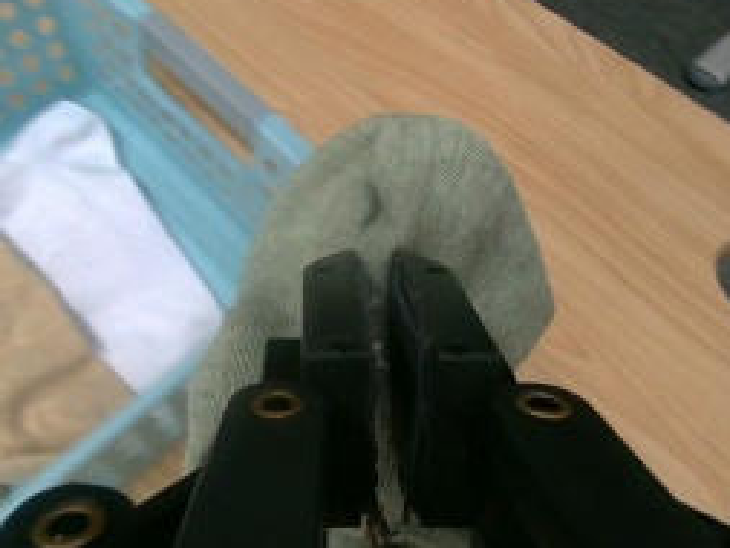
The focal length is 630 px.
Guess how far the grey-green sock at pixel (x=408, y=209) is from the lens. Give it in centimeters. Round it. 10 cm.
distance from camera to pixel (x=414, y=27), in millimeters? 407 mm.
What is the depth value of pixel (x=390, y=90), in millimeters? 377 mm.
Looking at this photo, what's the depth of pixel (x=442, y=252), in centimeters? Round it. 11 cm.
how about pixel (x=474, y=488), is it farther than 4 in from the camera No.
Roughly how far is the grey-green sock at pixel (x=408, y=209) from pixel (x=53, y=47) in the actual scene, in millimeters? 287 mm.
